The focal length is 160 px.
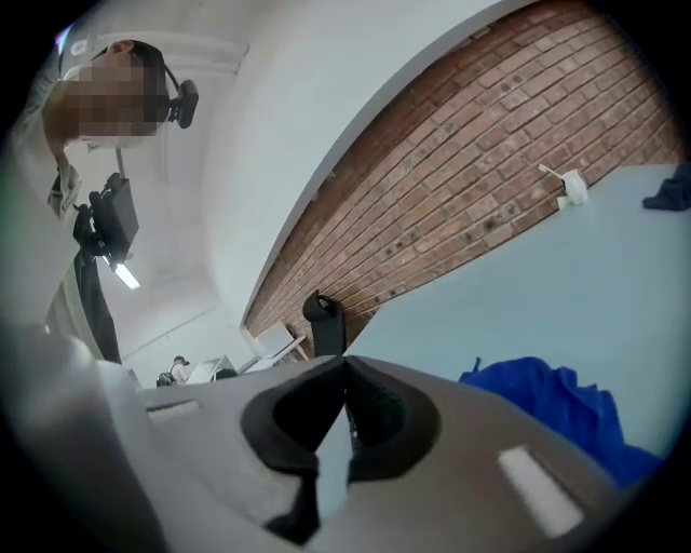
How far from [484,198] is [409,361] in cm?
58.4

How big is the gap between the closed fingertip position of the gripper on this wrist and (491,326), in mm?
331

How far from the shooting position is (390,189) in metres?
0.619

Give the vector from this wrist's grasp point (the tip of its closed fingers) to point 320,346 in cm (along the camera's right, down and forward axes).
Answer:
(-16.8, 41.5, 94.0)

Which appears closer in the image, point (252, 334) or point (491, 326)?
point (491, 326)

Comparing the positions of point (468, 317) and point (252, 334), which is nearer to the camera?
point (468, 317)

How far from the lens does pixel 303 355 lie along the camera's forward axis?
5.180ft

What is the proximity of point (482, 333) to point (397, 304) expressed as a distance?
0.453 metres

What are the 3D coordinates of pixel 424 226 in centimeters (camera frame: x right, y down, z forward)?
(31.3, -20.0, 60.0)

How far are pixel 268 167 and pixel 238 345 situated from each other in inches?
130.42

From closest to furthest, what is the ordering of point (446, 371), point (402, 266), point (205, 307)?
point (446, 371), point (402, 266), point (205, 307)

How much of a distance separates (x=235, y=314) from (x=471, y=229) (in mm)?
3229

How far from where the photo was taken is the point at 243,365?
2.656 metres

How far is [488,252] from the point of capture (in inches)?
19.35

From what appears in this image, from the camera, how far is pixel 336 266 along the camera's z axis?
37.57 inches

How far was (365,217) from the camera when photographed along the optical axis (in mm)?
734

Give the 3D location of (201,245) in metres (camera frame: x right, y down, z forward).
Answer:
(-2.534, -0.542, 2.292)

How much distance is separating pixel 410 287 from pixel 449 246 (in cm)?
25.5

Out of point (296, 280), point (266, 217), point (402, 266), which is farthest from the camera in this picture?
point (296, 280)

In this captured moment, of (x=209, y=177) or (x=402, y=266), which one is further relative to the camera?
(x=209, y=177)

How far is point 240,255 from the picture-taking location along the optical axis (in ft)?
4.555

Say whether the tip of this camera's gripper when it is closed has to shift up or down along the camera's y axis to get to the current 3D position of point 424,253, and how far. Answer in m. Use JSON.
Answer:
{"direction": "up", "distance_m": 0.150}

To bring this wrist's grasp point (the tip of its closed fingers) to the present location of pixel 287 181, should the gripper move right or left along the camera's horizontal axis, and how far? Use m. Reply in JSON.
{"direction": "left", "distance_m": 0.284}

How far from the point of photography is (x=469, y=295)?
0.394 m

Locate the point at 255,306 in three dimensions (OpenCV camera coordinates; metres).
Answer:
(-1.268, 0.413, 2.100)

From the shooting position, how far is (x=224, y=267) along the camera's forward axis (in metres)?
1.883

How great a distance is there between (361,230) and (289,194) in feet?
1.321
